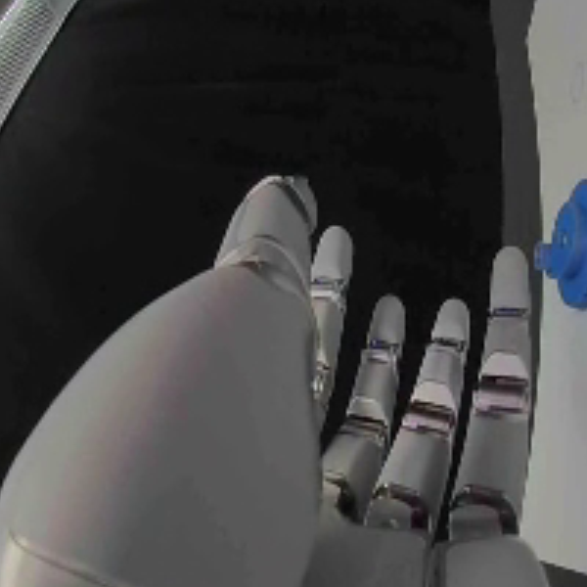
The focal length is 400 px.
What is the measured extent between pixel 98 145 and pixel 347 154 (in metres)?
0.602

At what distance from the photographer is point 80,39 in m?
1.081

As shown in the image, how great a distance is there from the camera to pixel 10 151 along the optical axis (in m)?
0.967

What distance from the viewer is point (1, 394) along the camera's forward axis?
0.696 meters

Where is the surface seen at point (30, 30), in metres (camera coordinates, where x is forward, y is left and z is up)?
(1.066, 0.888, 0.735)

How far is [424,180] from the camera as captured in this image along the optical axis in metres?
0.673

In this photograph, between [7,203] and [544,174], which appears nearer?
[544,174]

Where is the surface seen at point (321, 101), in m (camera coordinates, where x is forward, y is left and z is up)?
(0.771, -0.062, 0.306)

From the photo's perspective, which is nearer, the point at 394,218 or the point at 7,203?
the point at 394,218

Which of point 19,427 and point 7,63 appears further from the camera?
point 7,63

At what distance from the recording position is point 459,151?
0.675 m

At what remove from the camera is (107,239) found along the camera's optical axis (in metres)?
0.771

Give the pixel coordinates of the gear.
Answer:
(585, 248)

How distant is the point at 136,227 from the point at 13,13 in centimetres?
93.7

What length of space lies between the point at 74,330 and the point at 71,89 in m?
0.644

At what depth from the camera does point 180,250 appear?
2.382 feet

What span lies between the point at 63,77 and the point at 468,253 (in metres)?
1.169

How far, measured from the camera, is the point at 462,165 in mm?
666
